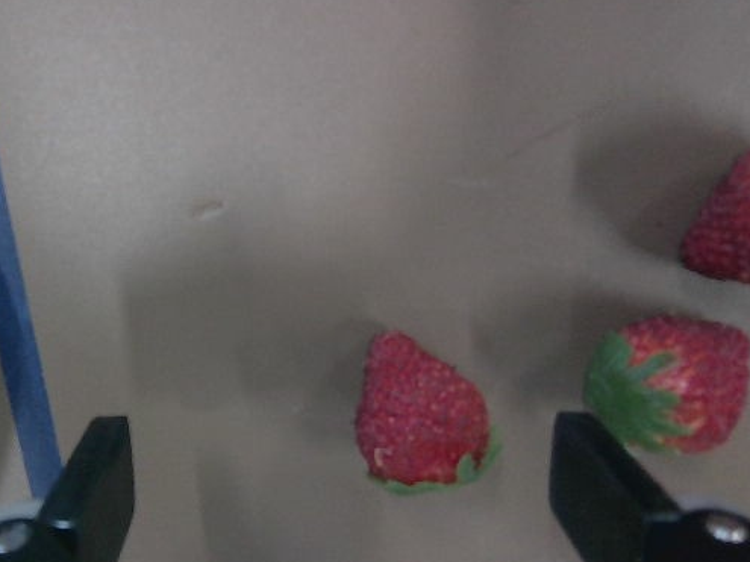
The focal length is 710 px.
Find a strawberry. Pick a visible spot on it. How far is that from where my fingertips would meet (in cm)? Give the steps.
Where the fingertips would meet: pixel (340, 438), depth ~ 15.9 cm
Strawberry: pixel (665, 387), depth ~ 14.7 cm
Ahead = object depth - fingertip depth = 14.7 - 15.9 = -1.2 cm
Right of the fingertips ~ 6.7 cm
Down from the fingertips ~ -1.4 cm
Distance = sqrt(ahead**2 + right**2 + down**2) = sqrt((-1.2)**2 + 6.7**2 + (-1.4)**2) = 6.9 cm
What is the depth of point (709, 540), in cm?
9.8
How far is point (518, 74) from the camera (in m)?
0.152
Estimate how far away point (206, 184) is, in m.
0.159
